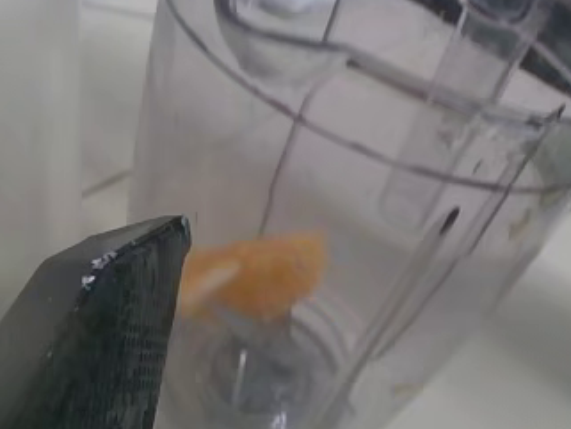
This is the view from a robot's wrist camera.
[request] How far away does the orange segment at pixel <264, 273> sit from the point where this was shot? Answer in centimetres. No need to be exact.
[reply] around 17 centimetres
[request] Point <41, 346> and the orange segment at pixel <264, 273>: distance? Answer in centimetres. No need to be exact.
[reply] around 11 centimetres
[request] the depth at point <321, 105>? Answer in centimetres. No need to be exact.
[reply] around 13 centimetres
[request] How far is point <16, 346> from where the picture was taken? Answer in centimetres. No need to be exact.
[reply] around 6 centimetres
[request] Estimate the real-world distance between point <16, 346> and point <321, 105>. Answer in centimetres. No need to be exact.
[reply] around 8 centimetres
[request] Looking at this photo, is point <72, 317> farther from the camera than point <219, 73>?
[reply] no
